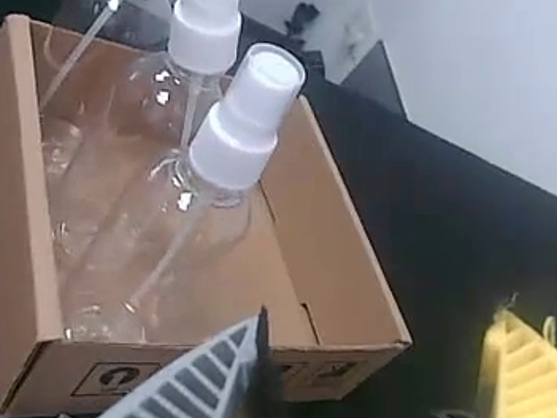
depth of the point at [37, 139]
Give it in centimetres. Answer in a sentence.
Seen from the camera, the point at [37, 139] lies at a depth of 27.3 cm.

Need to know the nearer one: the point at [549, 11] or the point at [456, 320]. Answer in a sentence.
Out of the point at [549, 11] and the point at [456, 320], closest to the camera is the point at [456, 320].

Could you figure out which of the point at [489, 0] and the point at [376, 299] is farther away? Answer in a sentence.
Between the point at [489, 0] and the point at [376, 299], the object deeper in the scene is the point at [489, 0].

What's the length of the vector from the point at [37, 139] to the point at [489, 0], in centimetres? Reply in plain English.
Straight-line distance, the point at [37, 139] to the point at [489, 0]: 100.0 cm.

